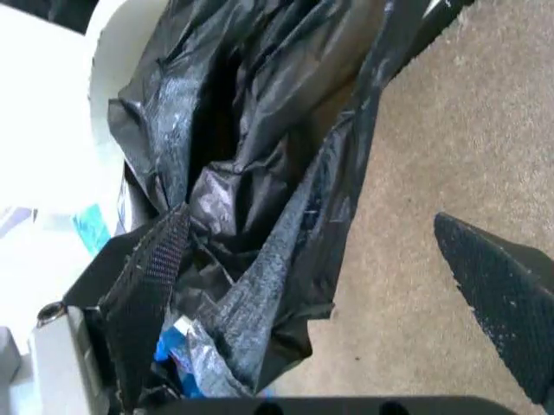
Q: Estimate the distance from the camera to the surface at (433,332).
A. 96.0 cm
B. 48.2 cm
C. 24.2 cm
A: B
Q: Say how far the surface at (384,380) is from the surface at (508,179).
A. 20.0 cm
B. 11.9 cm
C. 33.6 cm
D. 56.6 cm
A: C
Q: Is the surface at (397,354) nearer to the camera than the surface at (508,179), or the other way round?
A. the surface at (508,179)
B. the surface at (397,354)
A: A
